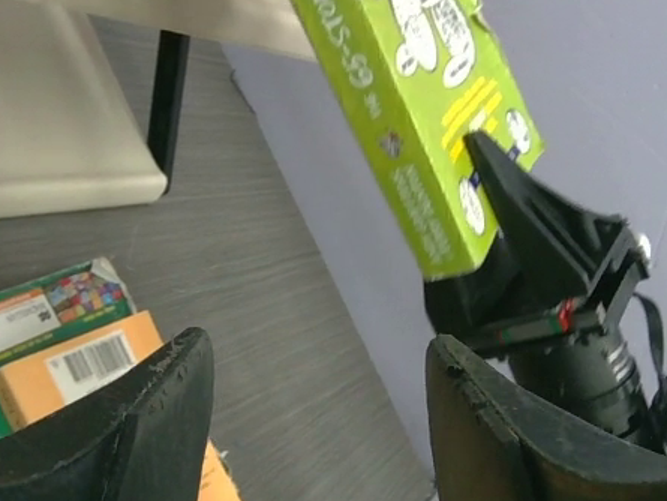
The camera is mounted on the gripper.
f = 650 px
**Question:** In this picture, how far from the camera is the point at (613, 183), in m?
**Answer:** about 0.613 meters

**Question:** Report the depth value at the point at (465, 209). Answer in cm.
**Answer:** about 24.4 centimeters

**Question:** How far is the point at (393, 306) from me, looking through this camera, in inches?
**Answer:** about 28.7 inches

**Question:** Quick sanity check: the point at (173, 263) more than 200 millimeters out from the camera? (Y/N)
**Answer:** Y

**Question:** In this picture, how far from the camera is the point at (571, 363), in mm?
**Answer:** about 290 millimeters

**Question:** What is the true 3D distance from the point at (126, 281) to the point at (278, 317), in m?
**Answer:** about 0.173 meters

